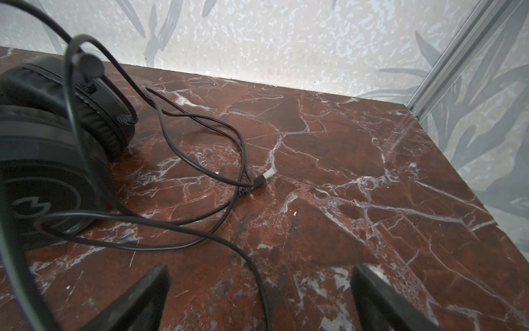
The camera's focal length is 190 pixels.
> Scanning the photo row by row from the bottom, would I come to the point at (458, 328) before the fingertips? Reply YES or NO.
YES.
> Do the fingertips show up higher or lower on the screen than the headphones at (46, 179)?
Lower.
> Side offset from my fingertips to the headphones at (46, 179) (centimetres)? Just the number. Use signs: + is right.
-13.6
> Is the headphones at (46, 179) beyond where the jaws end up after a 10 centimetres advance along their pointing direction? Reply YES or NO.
NO.
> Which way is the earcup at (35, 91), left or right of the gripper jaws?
left
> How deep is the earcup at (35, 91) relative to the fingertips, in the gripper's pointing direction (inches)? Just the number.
3.2
